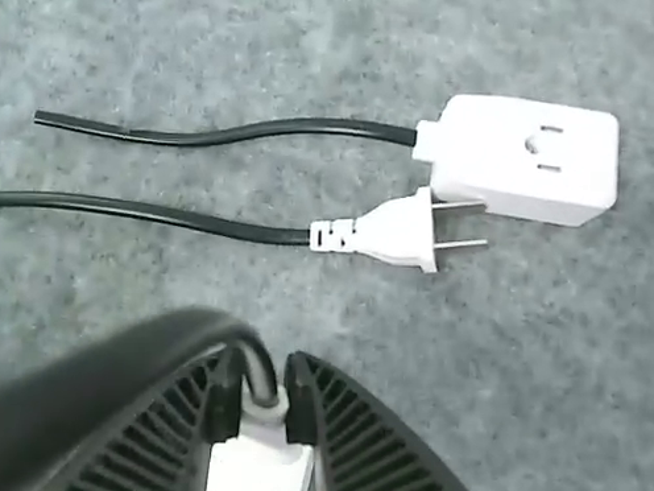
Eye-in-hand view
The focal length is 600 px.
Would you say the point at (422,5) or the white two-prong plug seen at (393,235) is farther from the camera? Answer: the point at (422,5)
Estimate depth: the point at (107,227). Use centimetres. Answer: about 20.1 centimeters
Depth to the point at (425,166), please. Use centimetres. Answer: about 20.0 centimeters
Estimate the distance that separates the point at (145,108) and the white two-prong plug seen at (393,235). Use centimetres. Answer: about 10.0 centimeters
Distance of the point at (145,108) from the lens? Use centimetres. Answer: about 21.1 centimeters
